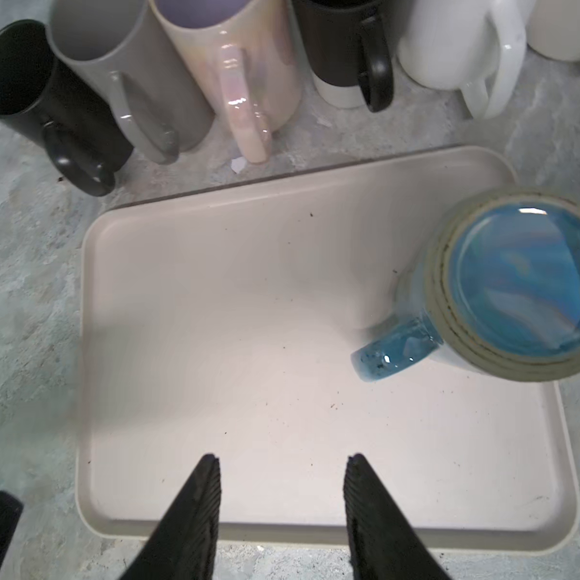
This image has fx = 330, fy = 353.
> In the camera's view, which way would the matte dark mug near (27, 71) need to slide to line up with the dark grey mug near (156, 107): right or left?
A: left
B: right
B: right
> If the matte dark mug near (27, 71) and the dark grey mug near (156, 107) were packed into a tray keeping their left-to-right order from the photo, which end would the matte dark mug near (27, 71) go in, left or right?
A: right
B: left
B: left
